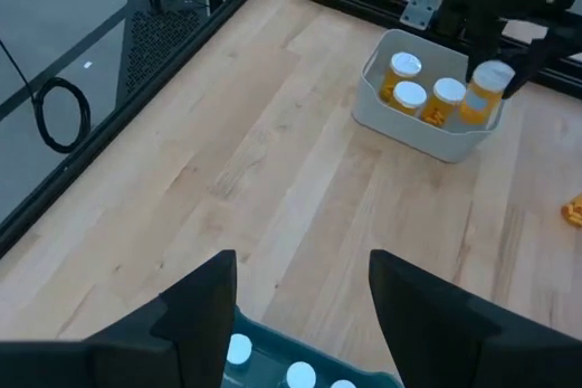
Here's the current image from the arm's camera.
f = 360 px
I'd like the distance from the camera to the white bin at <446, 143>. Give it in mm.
498 millimeters
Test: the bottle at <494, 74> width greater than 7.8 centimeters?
no
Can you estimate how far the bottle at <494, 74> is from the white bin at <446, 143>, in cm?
10.6 centimeters
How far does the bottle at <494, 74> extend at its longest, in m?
0.083 meters
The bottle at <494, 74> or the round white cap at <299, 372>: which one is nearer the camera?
the round white cap
